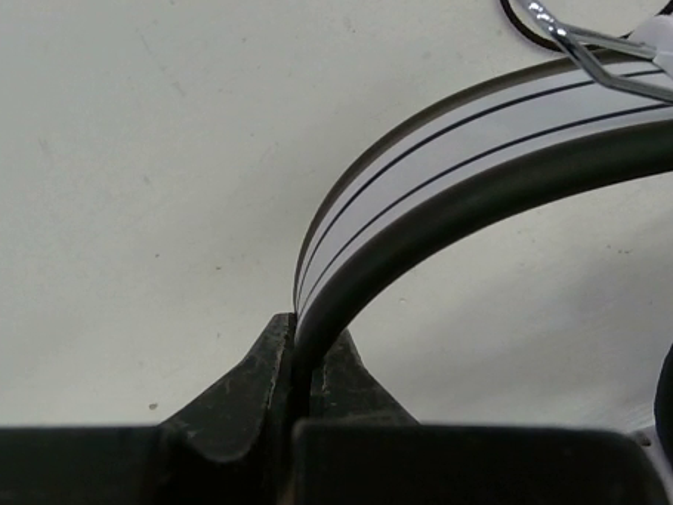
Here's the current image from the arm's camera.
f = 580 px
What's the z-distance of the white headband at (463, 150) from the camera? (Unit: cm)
9.7 centimetres
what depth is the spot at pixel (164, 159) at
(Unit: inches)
15.4 inches
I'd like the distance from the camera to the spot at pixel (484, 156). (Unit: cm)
9.3 centimetres
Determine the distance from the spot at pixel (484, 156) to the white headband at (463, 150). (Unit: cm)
0.5 centimetres
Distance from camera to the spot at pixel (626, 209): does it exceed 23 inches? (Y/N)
N
